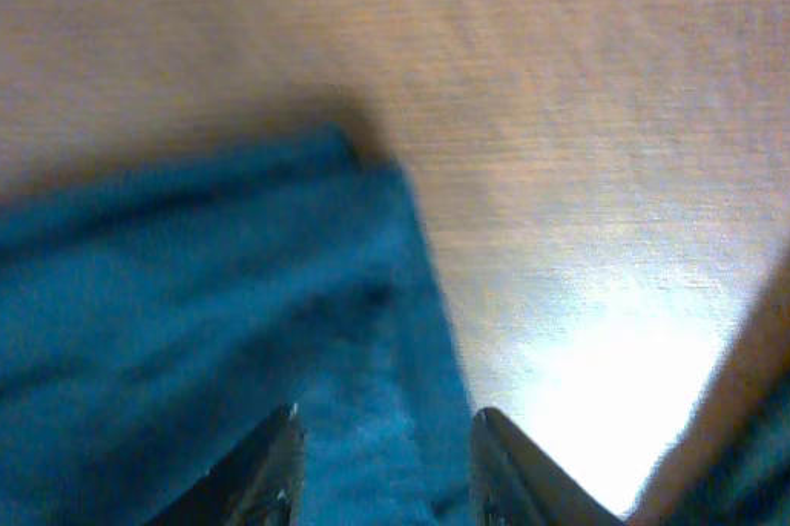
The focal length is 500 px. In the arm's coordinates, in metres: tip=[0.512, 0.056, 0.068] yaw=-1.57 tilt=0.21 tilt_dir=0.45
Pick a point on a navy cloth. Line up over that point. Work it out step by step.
Navy cloth: at (190, 295)
Spot straight below the gripper: (405, 302)
Gap right in the picture: about -0.074 m
Gap up in the picture: about -0.001 m
Picture right, in the arm's axes = (cos(yaw), sin(yaw)) = (cos(-1.57), sin(-1.57)) = (0.001, -1.000)
Picture up, in the arm's axes = (-sin(yaw), cos(yaw)) = (1.000, 0.001)
Move = gap right * picture right + gap up * picture up = -0.074 * (0.001, -1.000) + (-0.001) * (1.000, 0.001) = (-0.001, 0.074) m
Target = tip + move = (0.512, 0.056) + (-0.001, 0.074) = (0.511, 0.130) m
Length of the move = sqrt((-0.001)^2 + 0.074^2) = 0.074 m
Already lined up (within 0.02 m)? 0.074 >= 0.02, so no
